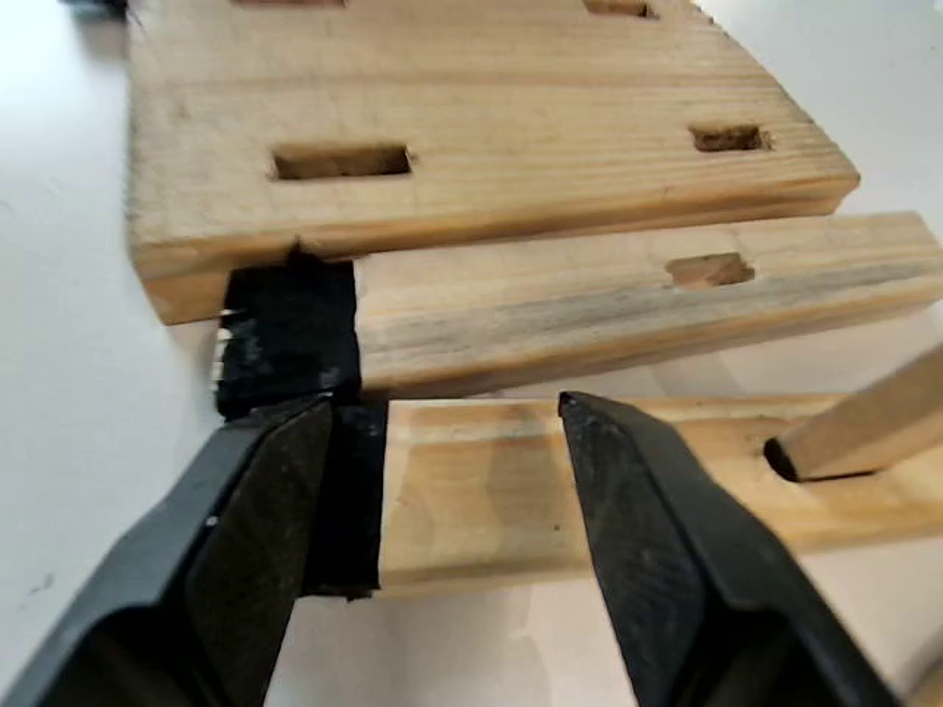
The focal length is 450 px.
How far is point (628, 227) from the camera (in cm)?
14.1
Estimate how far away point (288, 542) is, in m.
0.077
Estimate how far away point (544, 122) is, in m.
0.141
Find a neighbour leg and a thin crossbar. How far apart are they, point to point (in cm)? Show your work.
Neighbour leg: pixel (590, 310), depth ~ 12.1 cm
Thin crossbar: pixel (864, 429), depth ~ 9.7 cm
Difference in the image plane ~ 6.0 cm
Depth difference = 12.1 - 9.7 = 2.4 cm
Distance = sqrt(difference in the image plane**2 + depth difference**2) = sqrt(6.0**2 + 2.4**2) = 6.5 cm
